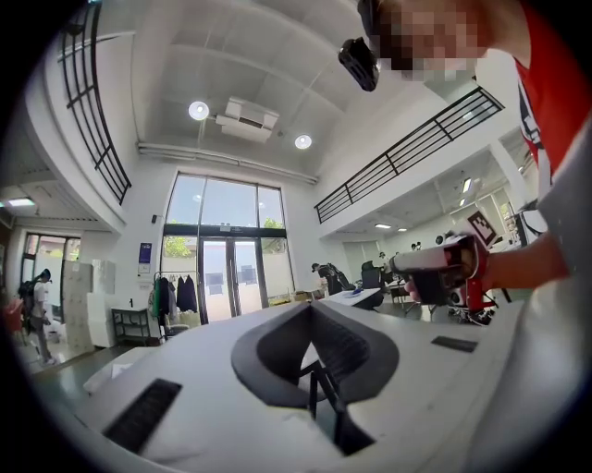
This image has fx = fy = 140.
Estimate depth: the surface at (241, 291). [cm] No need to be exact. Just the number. 296
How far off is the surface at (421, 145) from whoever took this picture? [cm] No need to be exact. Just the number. 212
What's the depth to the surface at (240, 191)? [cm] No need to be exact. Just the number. 379
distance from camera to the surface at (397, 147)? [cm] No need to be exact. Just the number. 255
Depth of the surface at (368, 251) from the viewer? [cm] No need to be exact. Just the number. 588
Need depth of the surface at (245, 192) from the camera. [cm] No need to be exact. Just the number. 389
